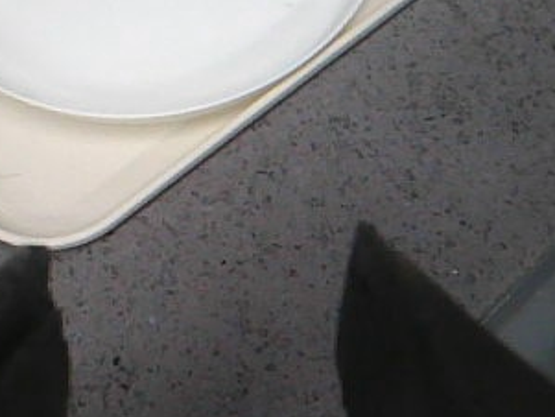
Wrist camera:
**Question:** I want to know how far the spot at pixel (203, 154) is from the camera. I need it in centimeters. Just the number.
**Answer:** 30.4

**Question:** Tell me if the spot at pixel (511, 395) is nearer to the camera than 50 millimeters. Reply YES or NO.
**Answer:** NO

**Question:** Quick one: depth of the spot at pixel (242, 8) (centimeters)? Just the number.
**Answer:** 32.9

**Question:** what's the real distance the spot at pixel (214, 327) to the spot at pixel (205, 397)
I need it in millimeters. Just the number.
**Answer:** 21

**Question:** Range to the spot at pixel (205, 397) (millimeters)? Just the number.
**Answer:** 278

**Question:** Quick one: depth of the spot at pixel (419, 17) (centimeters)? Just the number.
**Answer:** 33.2

